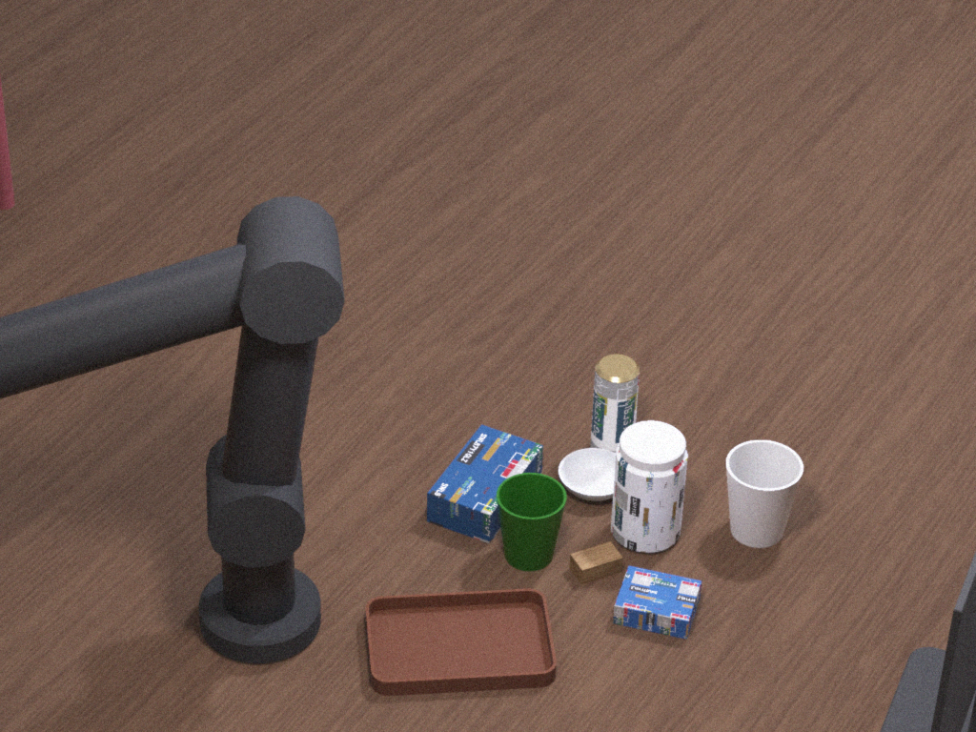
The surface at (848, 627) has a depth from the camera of 9.5 ft.
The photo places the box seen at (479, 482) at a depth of 9.9 ft.
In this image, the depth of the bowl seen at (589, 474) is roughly 10.1 ft.
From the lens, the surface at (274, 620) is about 9.3 ft away.
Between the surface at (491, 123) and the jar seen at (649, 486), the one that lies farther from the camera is the surface at (491, 123).
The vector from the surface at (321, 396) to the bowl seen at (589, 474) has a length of 1.2 ft.
